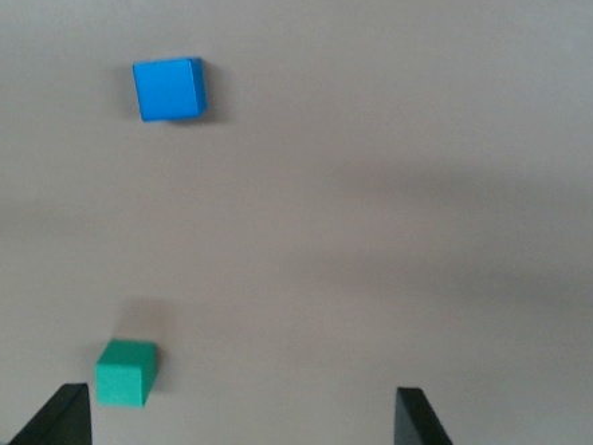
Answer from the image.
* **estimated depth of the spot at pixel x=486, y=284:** 54.6 centimetres
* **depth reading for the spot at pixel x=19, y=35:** 45.7 centimetres
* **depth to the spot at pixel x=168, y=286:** 54.3 centimetres
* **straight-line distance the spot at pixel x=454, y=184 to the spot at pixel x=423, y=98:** 9.0 centimetres
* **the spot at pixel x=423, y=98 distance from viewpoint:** 48.1 centimetres
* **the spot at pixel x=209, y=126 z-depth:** 48.7 centimetres
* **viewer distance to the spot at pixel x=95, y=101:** 47.8 centimetres
